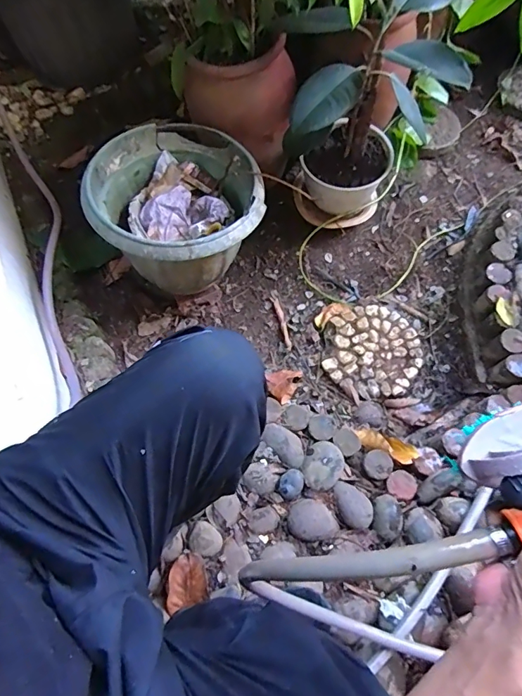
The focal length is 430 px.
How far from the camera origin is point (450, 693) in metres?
0.262

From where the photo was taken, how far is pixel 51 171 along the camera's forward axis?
1.283m

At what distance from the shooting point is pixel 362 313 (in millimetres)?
1108

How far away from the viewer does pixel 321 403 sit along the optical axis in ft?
3.392

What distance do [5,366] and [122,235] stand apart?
32.8cm

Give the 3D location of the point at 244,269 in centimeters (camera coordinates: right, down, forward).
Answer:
(-4.7, -22.1, 121.9)

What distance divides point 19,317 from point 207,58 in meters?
0.686

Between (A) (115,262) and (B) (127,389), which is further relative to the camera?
(A) (115,262)

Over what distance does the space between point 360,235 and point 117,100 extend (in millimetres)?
914

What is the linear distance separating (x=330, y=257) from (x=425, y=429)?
53.2 centimetres

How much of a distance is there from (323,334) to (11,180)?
101.1 cm

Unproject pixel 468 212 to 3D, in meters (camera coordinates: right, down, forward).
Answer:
(0.598, -0.389, 1.243)

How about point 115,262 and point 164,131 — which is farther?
point 115,262

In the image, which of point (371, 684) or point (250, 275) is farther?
point (250, 275)

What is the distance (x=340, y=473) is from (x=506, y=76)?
1.385 meters

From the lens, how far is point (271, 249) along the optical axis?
123.8 centimetres

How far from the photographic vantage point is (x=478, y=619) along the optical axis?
0.907 feet

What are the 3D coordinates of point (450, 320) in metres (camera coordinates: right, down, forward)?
(0.487, -0.071, 1.110)

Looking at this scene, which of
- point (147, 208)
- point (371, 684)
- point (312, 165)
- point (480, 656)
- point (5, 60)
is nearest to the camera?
point (480, 656)

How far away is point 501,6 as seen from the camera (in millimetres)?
745

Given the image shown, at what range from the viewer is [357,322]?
109.7 cm

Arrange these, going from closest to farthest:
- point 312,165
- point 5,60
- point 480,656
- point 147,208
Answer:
point 480,656 < point 147,208 < point 312,165 < point 5,60

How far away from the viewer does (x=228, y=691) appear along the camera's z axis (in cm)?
36.9
